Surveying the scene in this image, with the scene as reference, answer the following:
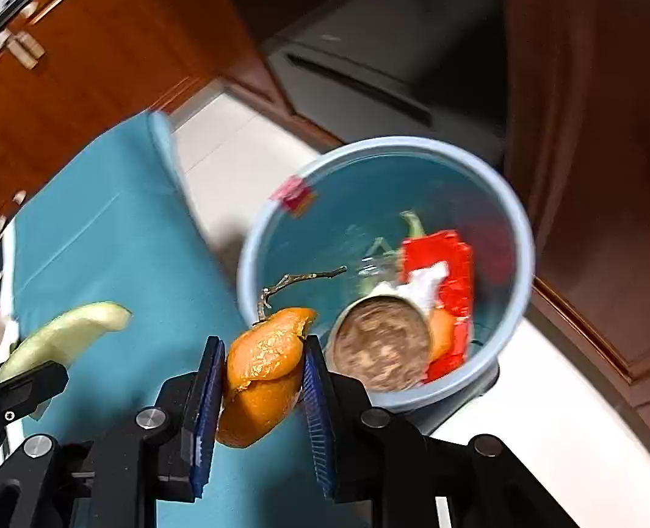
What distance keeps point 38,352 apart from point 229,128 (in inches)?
44.27

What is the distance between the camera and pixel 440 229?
15.36 inches

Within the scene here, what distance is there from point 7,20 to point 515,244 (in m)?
1.266

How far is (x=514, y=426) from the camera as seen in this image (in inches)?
21.44

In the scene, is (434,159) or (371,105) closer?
(434,159)

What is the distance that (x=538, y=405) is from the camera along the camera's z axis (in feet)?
1.789

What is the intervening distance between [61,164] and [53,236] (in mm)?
911

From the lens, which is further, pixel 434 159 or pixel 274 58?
pixel 274 58

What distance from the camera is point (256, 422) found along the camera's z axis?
10.9 cm

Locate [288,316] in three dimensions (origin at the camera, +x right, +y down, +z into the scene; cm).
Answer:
(-1.1, 1.6, 11.4)

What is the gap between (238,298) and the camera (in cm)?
29.7

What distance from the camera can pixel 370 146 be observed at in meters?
0.336

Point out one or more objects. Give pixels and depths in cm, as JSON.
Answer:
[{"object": "rind", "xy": [67, 332], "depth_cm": 14.2}, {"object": "orange peel", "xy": [262, 375], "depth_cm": 10.5}, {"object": "red wrapper", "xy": [455, 263], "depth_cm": 38.1}]

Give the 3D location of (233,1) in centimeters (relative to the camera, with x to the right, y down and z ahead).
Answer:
(-15.8, -51.5, 59.0)

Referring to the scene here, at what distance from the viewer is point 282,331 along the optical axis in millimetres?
110

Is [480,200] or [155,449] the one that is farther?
[480,200]

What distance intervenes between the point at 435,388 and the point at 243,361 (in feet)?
0.534

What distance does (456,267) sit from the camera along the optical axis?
0.383 meters
